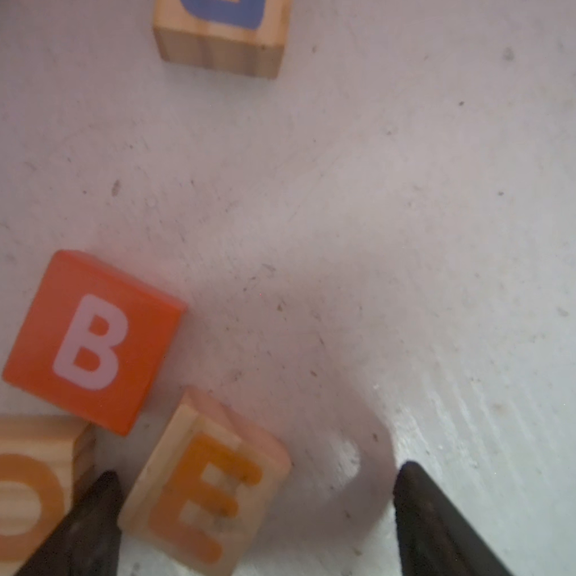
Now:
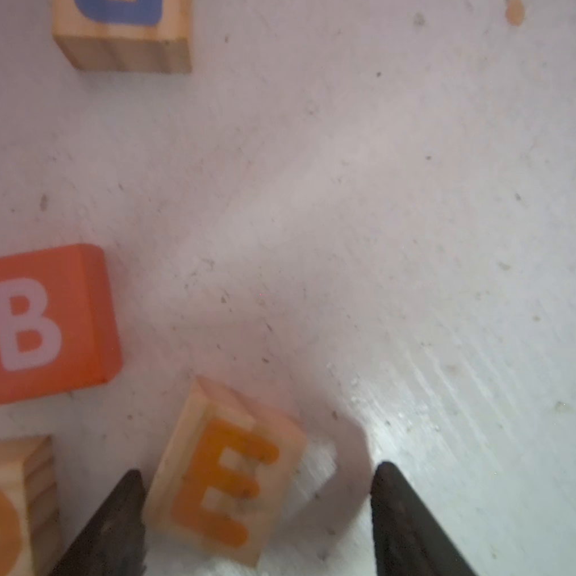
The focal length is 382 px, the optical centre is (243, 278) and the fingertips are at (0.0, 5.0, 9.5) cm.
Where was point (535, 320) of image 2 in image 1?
out of view
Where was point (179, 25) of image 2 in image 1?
[278, 32]
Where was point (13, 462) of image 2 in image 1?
[65, 441]
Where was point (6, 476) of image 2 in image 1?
[57, 454]
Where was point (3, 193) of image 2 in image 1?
[77, 173]
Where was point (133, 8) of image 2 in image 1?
[235, 9]
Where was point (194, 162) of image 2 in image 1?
[267, 167]
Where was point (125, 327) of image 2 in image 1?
[180, 321]
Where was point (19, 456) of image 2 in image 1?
[71, 436]
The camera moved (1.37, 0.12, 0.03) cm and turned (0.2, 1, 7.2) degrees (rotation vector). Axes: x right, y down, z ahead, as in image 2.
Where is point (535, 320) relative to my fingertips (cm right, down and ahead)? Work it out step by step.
Match in image 1: out of view, so can't triangulate
Estimated depth ~ 10.3 cm
Right of the camera = (x - centre x) * depth / focal length = (535 - 243) * 10.3 / 382 = 7.9 cm
Down from the camera = (y - centre y) * depth / focal length = (320 - 278) * 10.3 / 382 = 1.1 cm
From the fingertips = (right, down, depth) - fingertips = (7.9, 1.1, 10.3) - (0.0, 5.0, 9.5) = (7.9, -3.9, 0.8) cm
Between the fingers? no
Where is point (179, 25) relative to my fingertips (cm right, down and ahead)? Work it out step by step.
Match in image 1: (278, 32)
Lens distortion: small
Without the rotation = (278, 32) rotated by (-0.2, -1, -7.2) degrees = (240, 32)
Disparity in x = 240 - 179 = 61 px
Pixels from centre = 240 - 243 = -3 px
Depth = (focal length * move right - pixels from centre * move ahead) / disparity = (382 * 1.37 - (-3) * 0.03) / 61 = (523.34 - (-0.09)) / 61 = 523.43 / 61 = 8.6 cm
Right of the camera ~ -1.4 cm
Down from the camera ~ -5.3 cm
From the fingertips = (right, down, depth) - fingertips = (-1.4, -5.3, 8.6) - (0.0, 5.0, 9.5) = (-1.4, -10.3, -0.9) cm
Between the fingers? no
